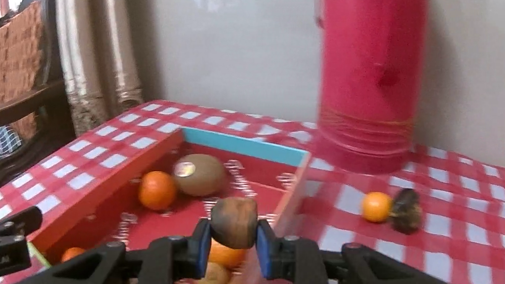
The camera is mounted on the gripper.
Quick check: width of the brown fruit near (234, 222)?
About 2 cm across.

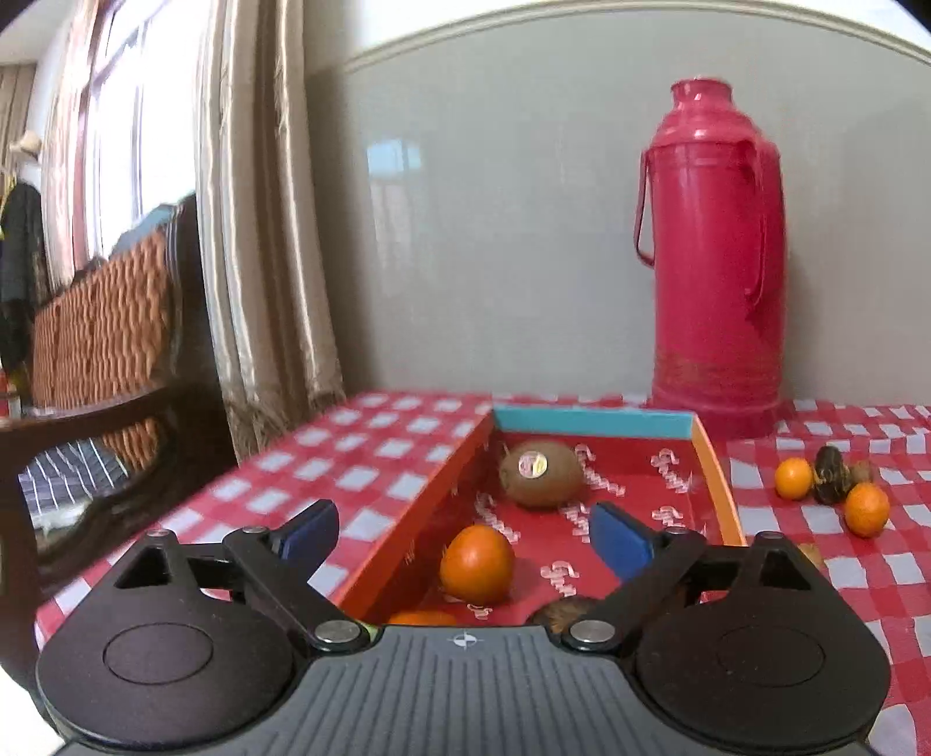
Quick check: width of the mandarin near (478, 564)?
About 4 cm across.

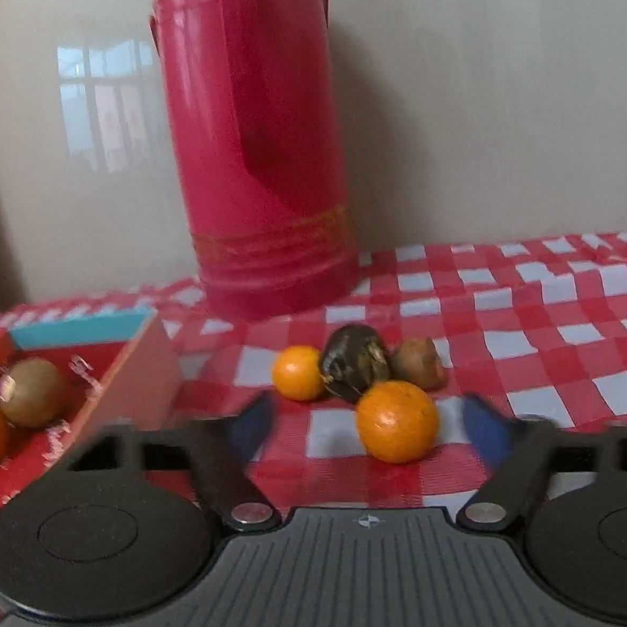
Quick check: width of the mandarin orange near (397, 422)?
About 4 cm across.

